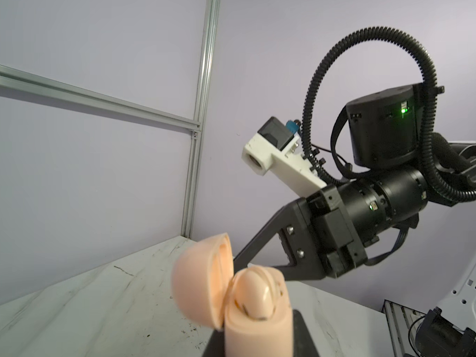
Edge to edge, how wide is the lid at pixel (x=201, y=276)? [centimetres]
1.9 cm
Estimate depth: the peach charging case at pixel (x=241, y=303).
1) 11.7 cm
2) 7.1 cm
2
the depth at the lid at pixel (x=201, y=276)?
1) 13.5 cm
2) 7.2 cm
2
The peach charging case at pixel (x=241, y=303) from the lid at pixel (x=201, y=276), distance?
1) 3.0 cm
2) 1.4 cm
2
